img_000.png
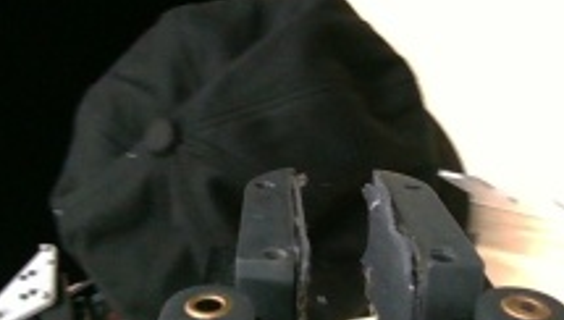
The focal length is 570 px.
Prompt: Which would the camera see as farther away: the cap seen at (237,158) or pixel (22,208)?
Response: pixel (22,208)

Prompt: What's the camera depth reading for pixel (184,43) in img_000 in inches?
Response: 13.3

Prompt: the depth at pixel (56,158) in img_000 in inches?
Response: 49.8

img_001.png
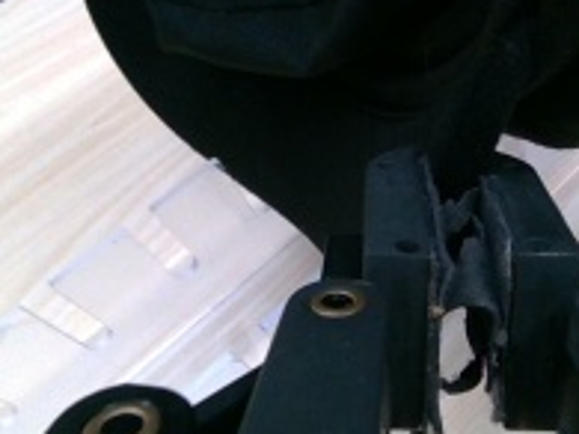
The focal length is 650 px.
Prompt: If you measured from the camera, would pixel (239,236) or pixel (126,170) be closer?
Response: pixel (239,236)

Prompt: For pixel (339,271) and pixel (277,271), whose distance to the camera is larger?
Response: pixel (277,271)

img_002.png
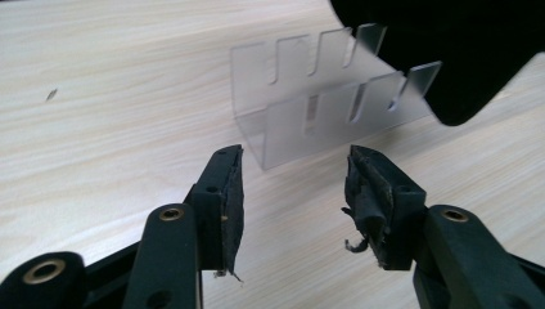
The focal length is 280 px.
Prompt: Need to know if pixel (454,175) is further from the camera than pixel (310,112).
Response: yes

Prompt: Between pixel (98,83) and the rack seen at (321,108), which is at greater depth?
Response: pixel (98,83)

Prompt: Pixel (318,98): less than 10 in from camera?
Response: yes

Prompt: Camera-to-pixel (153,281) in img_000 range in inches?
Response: 12.1

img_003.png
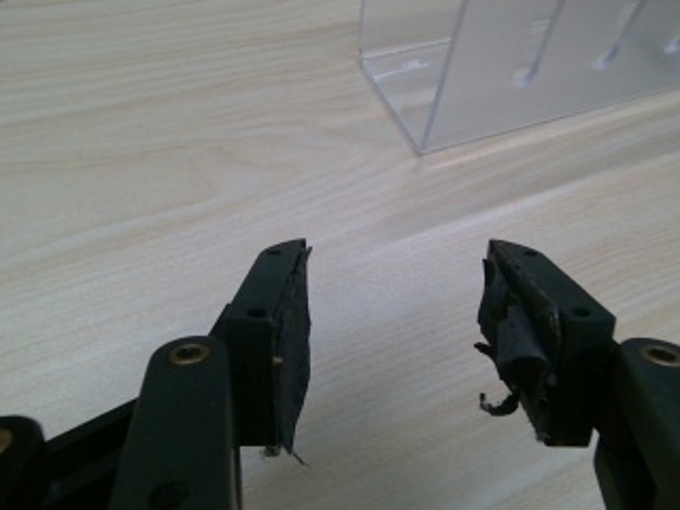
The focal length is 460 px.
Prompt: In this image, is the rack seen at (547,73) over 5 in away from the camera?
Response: yes

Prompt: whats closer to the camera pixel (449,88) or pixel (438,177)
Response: pixel (449,88)

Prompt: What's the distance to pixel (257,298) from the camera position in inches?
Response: 3.2

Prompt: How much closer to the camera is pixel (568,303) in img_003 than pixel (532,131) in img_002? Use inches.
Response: 7.8

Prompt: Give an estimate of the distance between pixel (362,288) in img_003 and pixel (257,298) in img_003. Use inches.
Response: 3.3

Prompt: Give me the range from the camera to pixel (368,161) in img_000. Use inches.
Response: 11.7

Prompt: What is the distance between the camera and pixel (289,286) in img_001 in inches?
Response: 10.8

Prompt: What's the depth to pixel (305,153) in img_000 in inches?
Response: 11.3

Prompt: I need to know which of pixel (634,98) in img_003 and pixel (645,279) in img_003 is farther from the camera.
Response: pixel (634,98) in img_003

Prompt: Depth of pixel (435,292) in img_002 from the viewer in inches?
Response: 2.6

